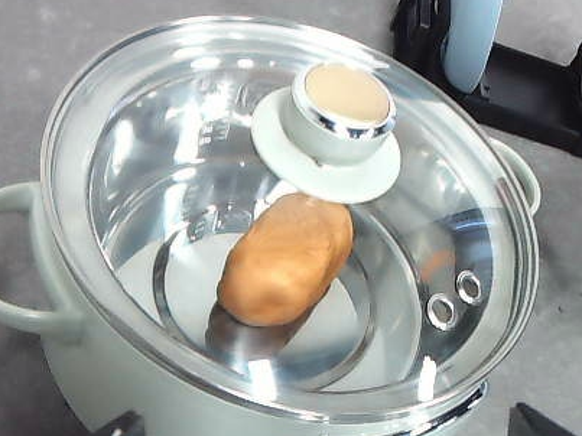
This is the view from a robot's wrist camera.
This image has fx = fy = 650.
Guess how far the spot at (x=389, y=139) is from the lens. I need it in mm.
Somewhere near 299 mm.
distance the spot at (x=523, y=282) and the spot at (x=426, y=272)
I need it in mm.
Best guess: 86 mm.
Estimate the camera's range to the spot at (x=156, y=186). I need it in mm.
I'd estimate 389 mm.
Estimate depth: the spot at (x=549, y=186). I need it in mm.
Approximately 601 mm.
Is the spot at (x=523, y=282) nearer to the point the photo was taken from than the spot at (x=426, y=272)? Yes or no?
Yes.
